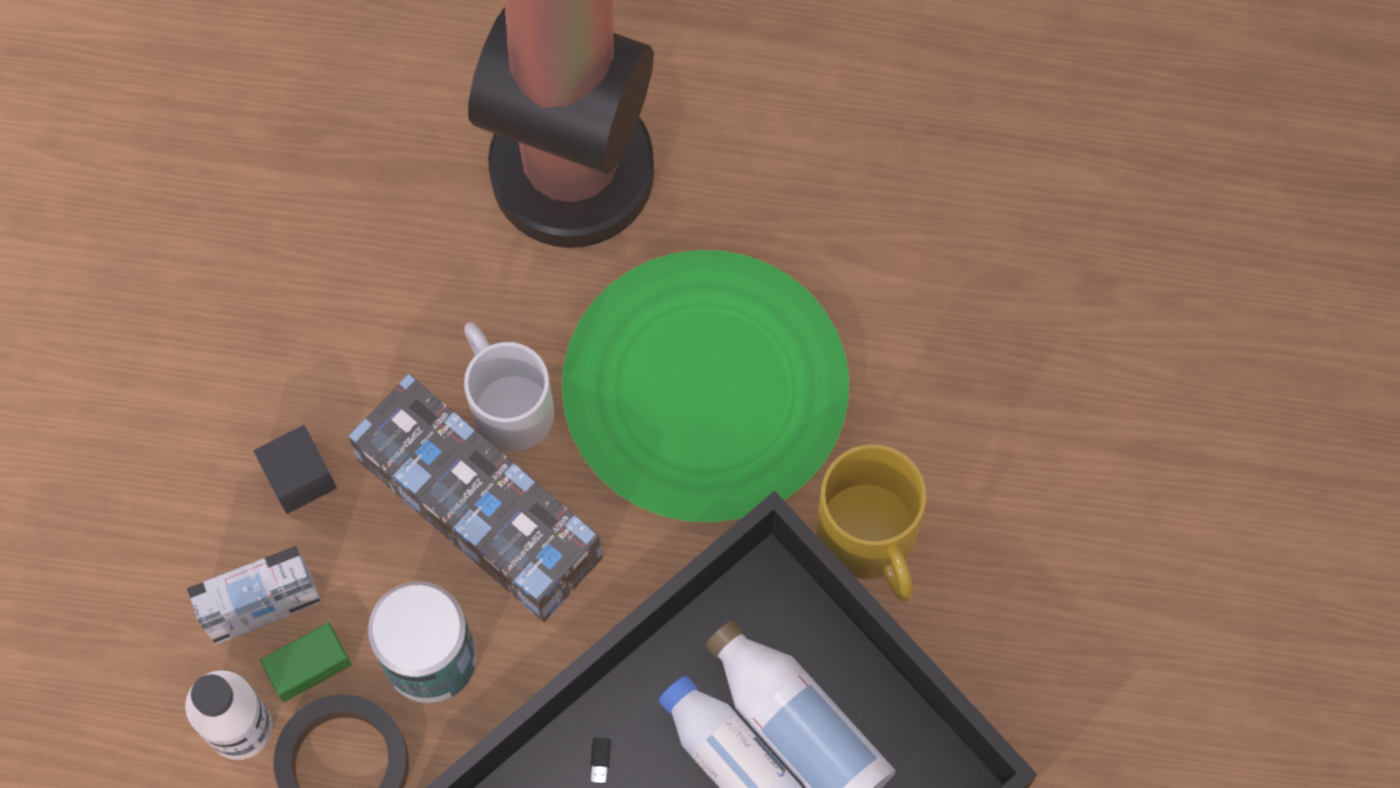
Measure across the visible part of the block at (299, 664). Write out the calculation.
True size ~ 6.2 cm
Opposite edges: (270, 681), (340, 643)
Apparent size = sqrt((340 - 270)**2 + (681 - 643)**2) = 80 px
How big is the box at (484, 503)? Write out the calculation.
True size ~ 21.4 cm
Opposite edges: (375, 408), (577, 584)
Apparent size = sqrt((577 - 375)**2 + (584 - 408)**2) = 268 px
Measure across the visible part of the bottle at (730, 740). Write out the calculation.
True size ~ 4.8 cm
Opposite edges: (701, 767), (747, 726)
Apparent size = sqrt((747 - 701)**2 + (767 - 726)**2) = 62 px
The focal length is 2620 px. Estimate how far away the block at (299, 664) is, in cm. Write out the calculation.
Distance from the camera = focal length * true size / apparent size = 2620 * 6.2 / 80 = 203.1 cm
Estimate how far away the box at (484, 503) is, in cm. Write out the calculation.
Distance from the camera = focal length * true size / apparent size = 2620 * 21.4 / 268 = 209.2 cm
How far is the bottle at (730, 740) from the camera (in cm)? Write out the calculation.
Distance from the camera = focal length * true size / apparent size = 2620 * 4.8 / 62 = 202.8 cm
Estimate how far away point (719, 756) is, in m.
2.025
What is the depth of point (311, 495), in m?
2.128
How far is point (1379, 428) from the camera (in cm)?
215.8
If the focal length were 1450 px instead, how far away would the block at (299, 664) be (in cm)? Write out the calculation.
Distance from the camera = focal length * true size / apparent size = 1450 * 6.2 / 80 = 112.4 cm
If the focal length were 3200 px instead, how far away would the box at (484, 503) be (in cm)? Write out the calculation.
Distance from the camera = focal length * true size / apparent size = 3200 * 21.4 / 268 = 255.5 cm
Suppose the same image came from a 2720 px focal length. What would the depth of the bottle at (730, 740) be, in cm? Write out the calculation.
Distance from the camera = focal length * true size / apparent size = 2720 * 4.8 / 62 = 210.6 cm
